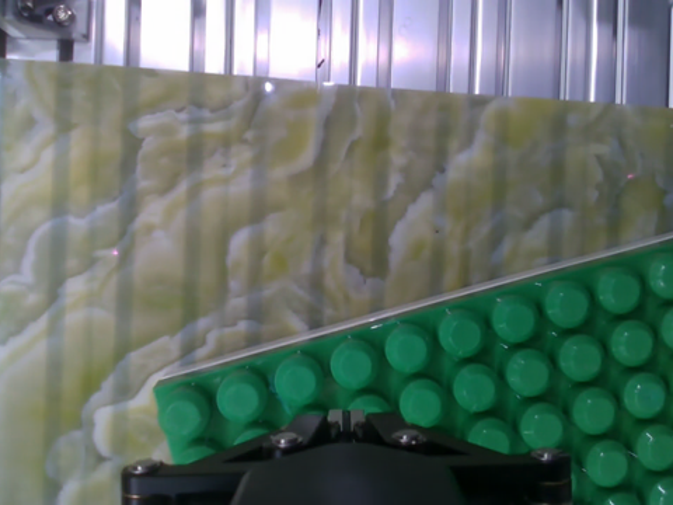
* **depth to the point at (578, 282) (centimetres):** 36
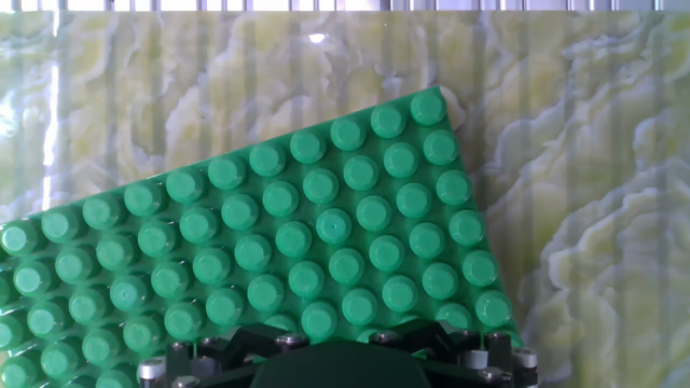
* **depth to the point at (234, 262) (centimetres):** 37
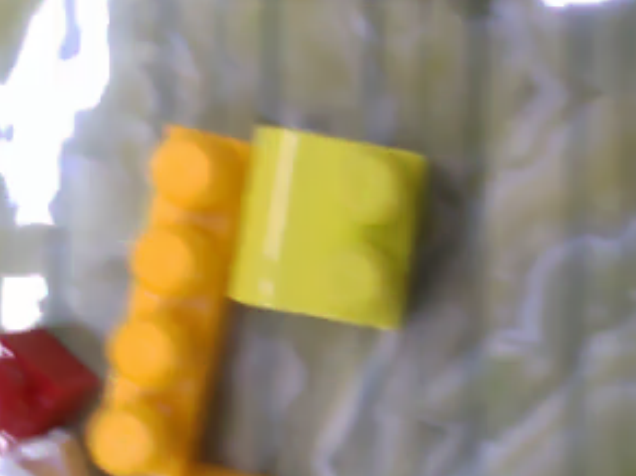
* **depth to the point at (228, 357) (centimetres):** 39
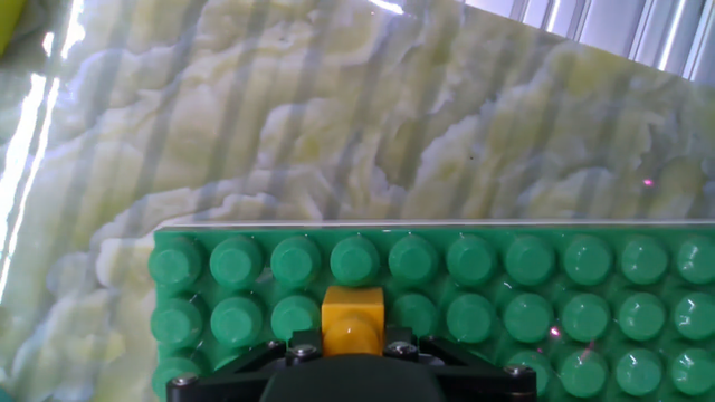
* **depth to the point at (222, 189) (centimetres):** 33
